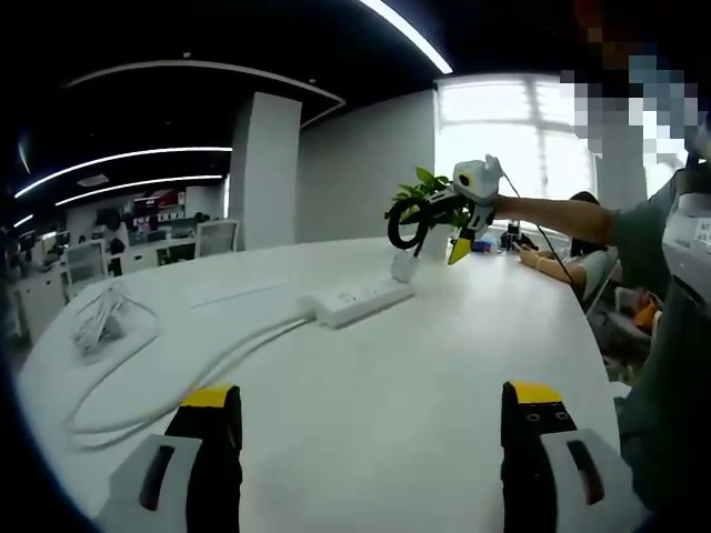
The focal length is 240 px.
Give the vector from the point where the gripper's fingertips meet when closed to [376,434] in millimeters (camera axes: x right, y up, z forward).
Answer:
(10, -56, 12)

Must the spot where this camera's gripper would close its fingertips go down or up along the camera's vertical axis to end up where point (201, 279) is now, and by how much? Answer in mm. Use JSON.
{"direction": "up", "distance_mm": 52}

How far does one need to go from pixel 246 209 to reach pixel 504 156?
2.959 metres

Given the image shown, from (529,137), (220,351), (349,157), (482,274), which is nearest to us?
(220,351)

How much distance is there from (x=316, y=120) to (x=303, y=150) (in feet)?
1.871

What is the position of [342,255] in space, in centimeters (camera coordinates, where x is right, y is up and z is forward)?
(-7.7, 8.1, 80.0)

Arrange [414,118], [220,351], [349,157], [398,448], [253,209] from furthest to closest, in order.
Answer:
[349,157], [253,209], [414,118], [220,351], [398,448]

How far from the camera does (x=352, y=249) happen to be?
3.153 ft

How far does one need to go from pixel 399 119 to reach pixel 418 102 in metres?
0.322

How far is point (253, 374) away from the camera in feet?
0.624

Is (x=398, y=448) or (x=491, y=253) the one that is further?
(x=491, y=253)

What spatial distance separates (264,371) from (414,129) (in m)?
2.788

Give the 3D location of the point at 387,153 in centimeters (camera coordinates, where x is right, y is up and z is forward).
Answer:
(26.2, 150.8, 253.0)

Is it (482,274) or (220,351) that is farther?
(482,274)

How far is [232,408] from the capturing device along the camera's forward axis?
3.07 inches

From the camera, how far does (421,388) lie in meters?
0.184

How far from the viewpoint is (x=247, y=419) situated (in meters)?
0.137

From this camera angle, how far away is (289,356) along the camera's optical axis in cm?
22.4

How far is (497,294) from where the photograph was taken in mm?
434

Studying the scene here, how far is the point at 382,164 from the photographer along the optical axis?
2.608 metres

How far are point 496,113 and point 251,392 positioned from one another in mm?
2722

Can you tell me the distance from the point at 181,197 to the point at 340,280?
613.1cm

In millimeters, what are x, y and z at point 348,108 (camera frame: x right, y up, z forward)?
(-243, 2451, 2714)

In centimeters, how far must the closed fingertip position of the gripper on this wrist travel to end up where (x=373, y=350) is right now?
12.5

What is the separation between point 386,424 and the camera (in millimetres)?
145

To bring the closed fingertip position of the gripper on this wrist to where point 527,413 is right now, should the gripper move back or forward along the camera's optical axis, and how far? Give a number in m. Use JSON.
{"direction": "back", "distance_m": 0.059}

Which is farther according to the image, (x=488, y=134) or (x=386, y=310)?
(x=488, y=134)
